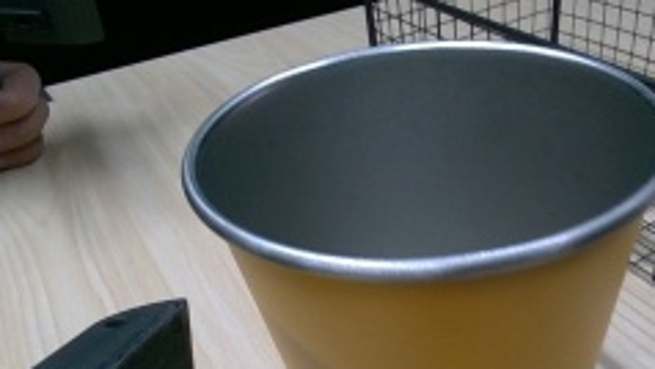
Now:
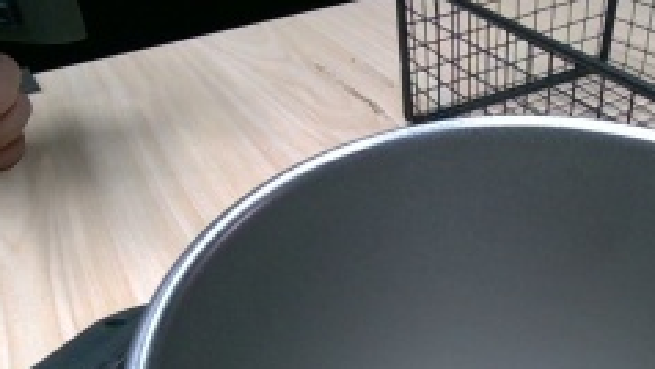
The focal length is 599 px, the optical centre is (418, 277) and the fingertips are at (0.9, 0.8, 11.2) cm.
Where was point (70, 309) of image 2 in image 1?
[96, 265]
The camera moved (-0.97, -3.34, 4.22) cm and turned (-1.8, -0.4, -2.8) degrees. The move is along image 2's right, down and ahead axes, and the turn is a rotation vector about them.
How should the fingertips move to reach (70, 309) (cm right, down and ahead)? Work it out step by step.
Same point in image 1: (96, 265)
Lens distortion: small
With the camera's turn undone = (96, 265) rotated by (1.8, 0.4, 2.8) degrees = (102, 231)
Parallax in y = 231 - 309 = -78 px
Pixels from centre = 231 - 277 = -46 px
Depth = (focal length × move down - pixels from centre × move ahead) / parallax = (599 × (-3.34) - (-46) × 4.22) / (-78) = (-2000.66 - (-194.12)) / (-78) = -1806.54 / (-78) = 23.2 cm
Right of the camera = (x - centre x) × depth / focal length = (70 - 418) × 23.2 / 599 = -13.5 cm
Down from the camera = (y - centre y) × depth / focal length = (309 - 277) × 23.2 / 599 = 1.2 cm
From the fingertips = (right, down, depth) - fingertips = (-13.5, 1.2, 23.2) - (0.9, 0.8, 11.2) = (-14.4, 0.4, 12.0) cm
Between the fingers? no
